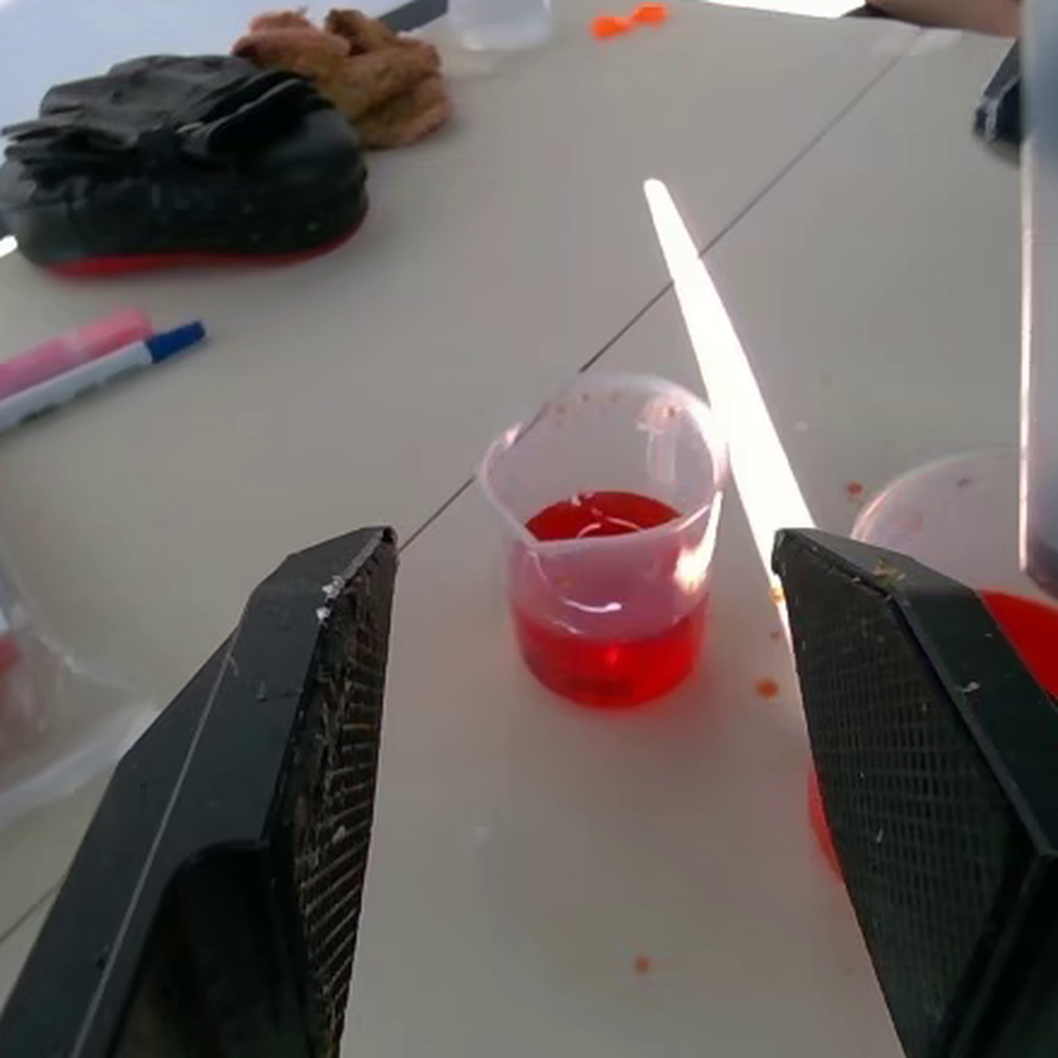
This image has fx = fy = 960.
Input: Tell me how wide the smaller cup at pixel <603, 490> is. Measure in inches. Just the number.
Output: 2.6
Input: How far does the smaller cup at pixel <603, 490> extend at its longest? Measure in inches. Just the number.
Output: 4.2
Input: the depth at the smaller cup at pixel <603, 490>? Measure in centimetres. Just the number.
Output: 32.3
